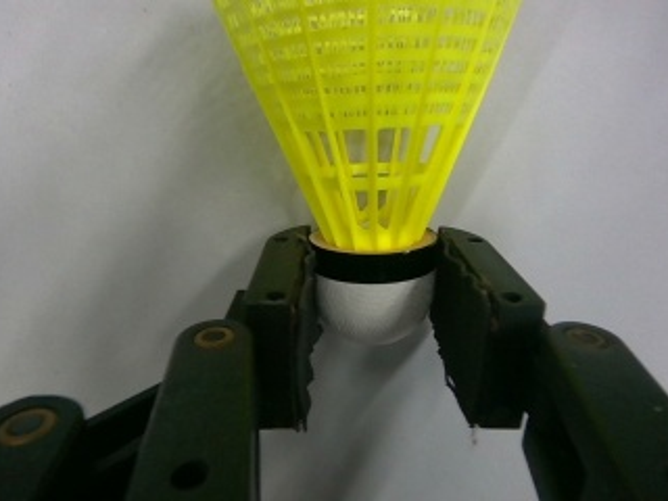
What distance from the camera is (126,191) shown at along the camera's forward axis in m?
0.106

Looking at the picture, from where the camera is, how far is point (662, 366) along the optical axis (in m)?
0.120

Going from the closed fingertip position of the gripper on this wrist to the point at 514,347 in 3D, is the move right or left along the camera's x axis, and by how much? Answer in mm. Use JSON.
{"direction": "right", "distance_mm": 18}

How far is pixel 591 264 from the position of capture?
0.118m

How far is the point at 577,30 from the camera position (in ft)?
0.380

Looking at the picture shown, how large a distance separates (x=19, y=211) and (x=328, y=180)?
76mm

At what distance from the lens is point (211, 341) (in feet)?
0.225

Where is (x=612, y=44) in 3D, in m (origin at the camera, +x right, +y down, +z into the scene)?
(0.072, -0.053, 0.117)

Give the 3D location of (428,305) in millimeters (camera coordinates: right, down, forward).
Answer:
(20, 11, 94)

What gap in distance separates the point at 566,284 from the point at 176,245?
99 millimetres

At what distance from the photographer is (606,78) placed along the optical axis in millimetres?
117

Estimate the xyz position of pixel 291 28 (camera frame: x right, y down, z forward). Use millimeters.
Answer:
(-7, -35, 71)

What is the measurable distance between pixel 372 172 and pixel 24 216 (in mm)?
83

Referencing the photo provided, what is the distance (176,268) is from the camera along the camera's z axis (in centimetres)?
10.8

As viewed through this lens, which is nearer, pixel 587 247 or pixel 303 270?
pixel 303 270

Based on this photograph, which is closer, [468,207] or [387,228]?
[387,228]

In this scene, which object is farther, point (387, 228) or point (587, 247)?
point (587, 247)

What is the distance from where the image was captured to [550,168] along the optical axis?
0.116 m

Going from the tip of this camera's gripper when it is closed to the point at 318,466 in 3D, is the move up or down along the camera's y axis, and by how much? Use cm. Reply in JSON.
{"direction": "down", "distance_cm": 4.7}

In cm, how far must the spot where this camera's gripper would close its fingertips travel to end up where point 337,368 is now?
2.4

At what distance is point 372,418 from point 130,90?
99mm

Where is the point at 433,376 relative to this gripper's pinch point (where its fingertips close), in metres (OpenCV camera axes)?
(0.015, 0.025, 0.001)

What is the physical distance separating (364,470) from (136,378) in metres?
0.060

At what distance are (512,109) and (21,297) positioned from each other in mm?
128

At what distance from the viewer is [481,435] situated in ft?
0.379
